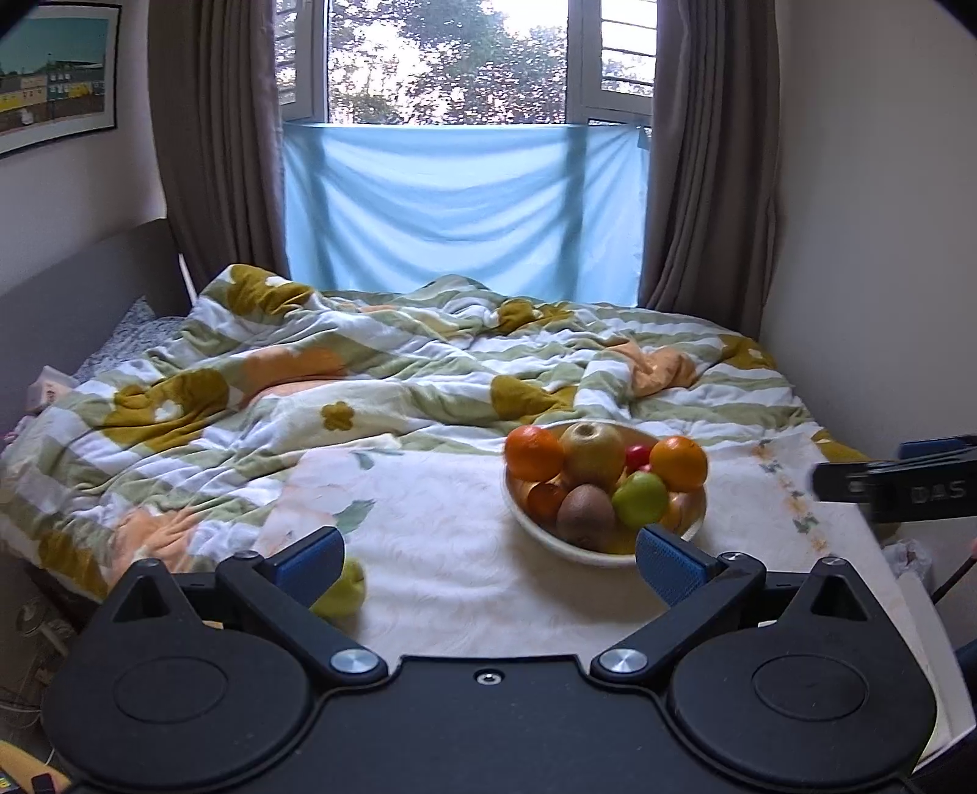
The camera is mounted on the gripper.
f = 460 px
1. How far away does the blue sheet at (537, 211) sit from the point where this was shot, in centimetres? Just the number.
145.6
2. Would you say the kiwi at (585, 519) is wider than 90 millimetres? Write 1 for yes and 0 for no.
0
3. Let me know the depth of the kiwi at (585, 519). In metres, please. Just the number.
0.364
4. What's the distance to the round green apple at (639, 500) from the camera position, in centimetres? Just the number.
37.7
